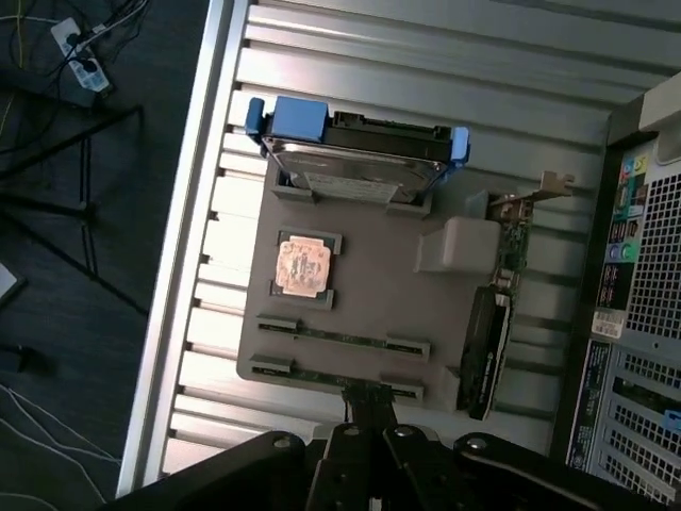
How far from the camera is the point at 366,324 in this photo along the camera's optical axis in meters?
0.362

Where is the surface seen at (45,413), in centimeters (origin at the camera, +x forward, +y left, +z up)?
(122.4, 86.9, -45.1)

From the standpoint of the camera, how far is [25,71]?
4.006 feet

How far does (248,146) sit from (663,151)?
1.073ft

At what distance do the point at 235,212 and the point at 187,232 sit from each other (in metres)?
0.049

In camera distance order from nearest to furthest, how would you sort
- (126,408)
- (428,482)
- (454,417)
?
(428,482)
(454,417)
(126,408)

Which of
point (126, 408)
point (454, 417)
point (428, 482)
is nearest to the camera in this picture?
point (428, 482)

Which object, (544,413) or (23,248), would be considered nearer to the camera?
(544,413)

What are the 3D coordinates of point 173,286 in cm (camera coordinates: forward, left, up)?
(37.9, 15.0, -2.4)

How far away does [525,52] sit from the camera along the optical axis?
36.9 centimetres

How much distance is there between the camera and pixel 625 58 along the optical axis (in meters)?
0.364

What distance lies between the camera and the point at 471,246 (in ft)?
0.739

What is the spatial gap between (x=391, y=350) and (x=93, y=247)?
109.7cm

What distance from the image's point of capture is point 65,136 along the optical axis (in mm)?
1216

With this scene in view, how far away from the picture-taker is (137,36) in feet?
4.022

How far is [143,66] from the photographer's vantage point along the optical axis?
48.12 inches

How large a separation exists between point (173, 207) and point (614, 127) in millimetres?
384

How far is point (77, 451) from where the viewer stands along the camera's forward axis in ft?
3.985

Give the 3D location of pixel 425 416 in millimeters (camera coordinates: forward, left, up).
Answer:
(364, -75, -136)

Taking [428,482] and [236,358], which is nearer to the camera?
[428,482]

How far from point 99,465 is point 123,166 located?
878mm

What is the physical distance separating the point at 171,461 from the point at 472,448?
0.358 metres
